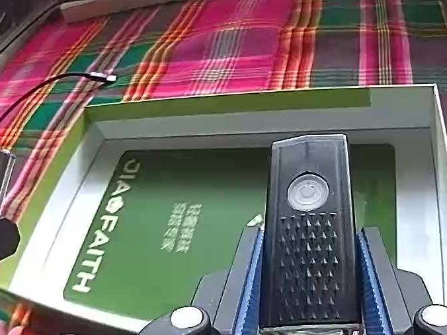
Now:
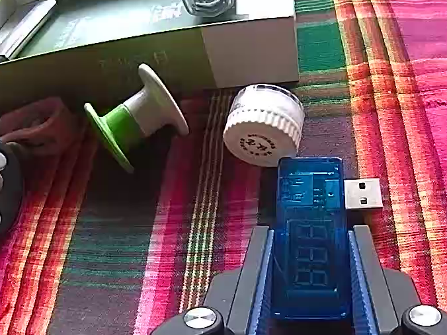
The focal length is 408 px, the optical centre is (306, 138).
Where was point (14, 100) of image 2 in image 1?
out of view
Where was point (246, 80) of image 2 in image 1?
out of view
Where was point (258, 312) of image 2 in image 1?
on the gripper
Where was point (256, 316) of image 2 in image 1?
on the gripper
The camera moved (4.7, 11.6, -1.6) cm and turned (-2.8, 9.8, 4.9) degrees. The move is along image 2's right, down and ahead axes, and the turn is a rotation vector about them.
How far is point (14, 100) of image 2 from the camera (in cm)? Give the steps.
In image 1: out of view, so can't triangulate
Estimated depth ≈ 17.1 cm
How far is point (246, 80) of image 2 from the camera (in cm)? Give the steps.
In image 1: out of view, so can't triangulate
Estimated depth ≈ 17.8 cm
